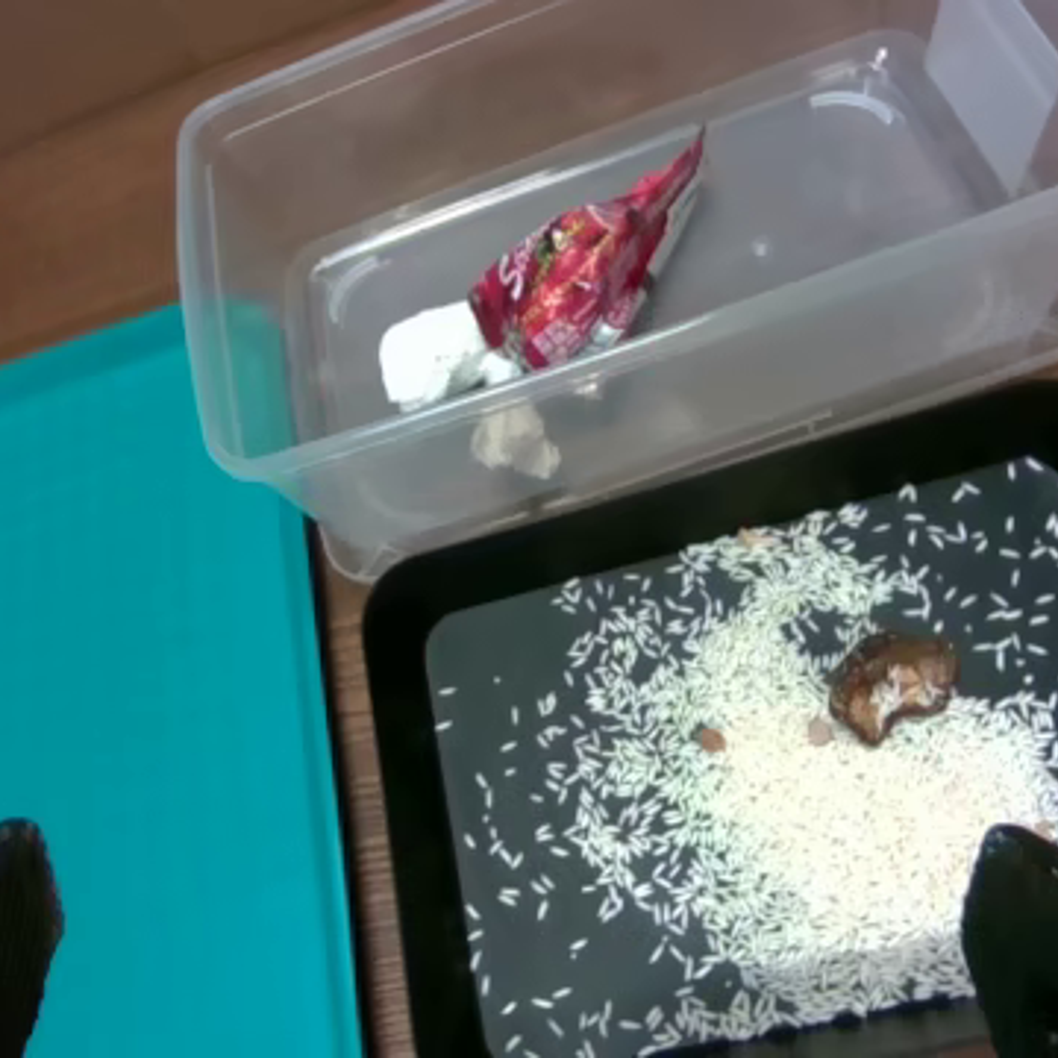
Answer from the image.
Tell me whether the brown food scrap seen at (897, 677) needs to go down or up in the image to reach the black tray seen at (1047, 421).
up
Given a 72 millimetres finger opening, is the brown food scrap too wide?
no
In this wrist photo, which way must the black tray seen at (1047, 421) be shifted sideways to sit at the horizontal centre?
left
To get the brown food scrap to the horizontal middle of the wrist-camera image, which way does it need to be moved sideways?
left
